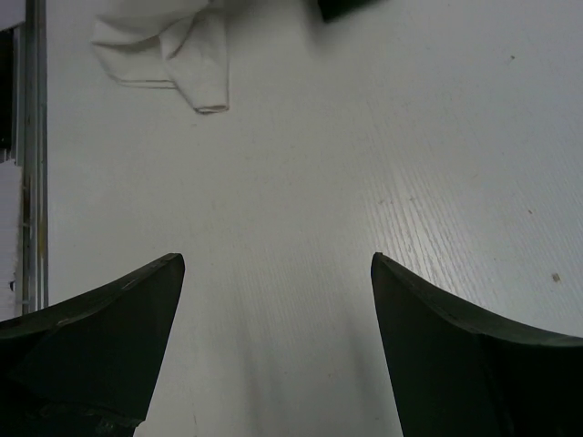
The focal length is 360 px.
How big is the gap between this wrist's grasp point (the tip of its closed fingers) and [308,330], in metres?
0.18

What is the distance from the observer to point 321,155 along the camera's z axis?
14.01 inches

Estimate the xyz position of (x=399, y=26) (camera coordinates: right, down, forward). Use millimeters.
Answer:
(114, -208, 374)

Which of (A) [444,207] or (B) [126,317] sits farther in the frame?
(A) [444,207]

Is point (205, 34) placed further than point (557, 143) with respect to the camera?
Yes

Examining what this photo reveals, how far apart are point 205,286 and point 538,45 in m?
0.39

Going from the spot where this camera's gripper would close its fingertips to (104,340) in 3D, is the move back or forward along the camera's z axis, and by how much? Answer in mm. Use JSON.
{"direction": "back", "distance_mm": 61}

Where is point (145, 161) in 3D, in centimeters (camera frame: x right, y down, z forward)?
(-16.8, -7.1, 40.7)

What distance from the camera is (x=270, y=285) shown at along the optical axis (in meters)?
0.33

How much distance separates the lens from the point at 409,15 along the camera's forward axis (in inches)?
14.74

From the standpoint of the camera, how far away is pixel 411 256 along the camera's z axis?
30.9 cm

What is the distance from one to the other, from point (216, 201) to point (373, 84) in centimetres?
20.1

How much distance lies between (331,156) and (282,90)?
0.322 feet

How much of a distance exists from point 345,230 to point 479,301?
0.409 feet

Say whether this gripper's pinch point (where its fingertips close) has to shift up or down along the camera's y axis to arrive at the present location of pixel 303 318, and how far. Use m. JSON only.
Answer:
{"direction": "down", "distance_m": 0.067}

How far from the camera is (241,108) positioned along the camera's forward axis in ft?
1.29

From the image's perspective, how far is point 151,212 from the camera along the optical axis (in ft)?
1.27

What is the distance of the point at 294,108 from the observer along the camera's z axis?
0.38 m

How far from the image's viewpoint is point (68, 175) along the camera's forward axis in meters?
0.43

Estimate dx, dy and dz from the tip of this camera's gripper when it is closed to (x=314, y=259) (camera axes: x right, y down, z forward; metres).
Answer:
(0.027, 0.016, 0.179)

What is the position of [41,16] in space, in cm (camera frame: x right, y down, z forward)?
(-37.4, -31.0, 52.8)

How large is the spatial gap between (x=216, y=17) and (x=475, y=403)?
49.0 cm

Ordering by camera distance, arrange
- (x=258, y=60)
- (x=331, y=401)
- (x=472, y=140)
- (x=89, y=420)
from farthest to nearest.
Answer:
(x=258, y=60)
(x=472, y=140)
(x=331, y=401)
(x=89, y=420)

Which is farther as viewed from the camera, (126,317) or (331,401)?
(331,401)

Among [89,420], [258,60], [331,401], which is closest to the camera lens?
[89,420]

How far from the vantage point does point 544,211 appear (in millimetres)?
293

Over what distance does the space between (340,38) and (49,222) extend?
1.302 feet
